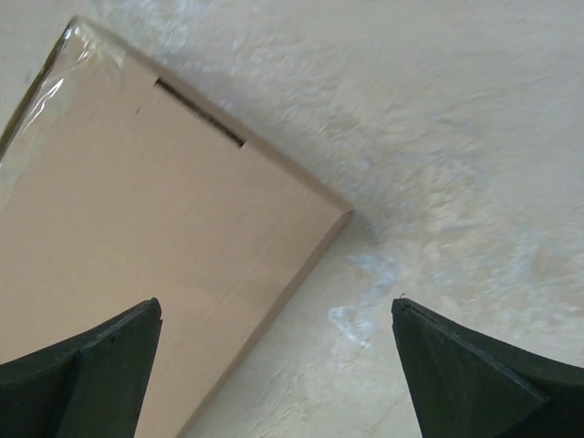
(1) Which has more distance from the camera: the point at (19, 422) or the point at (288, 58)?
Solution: the point at (288, 58)
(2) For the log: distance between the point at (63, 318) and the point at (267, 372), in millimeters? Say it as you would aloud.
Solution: one hundred thirty millimetres
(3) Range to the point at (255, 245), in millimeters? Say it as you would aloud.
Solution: one hundred ninety-three millimetres
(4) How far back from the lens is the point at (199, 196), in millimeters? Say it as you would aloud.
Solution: one hundred ninety-nine millimetres
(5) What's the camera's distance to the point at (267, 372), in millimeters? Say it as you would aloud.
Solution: two hundred sixty-two millimetres
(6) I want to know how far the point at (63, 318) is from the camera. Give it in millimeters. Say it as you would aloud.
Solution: two hundred twenty-one millimetres
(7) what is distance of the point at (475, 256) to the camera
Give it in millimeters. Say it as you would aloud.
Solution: two hundred thirty-one millimetres
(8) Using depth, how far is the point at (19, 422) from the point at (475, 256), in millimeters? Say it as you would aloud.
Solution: two hundred twenty-five millimetres
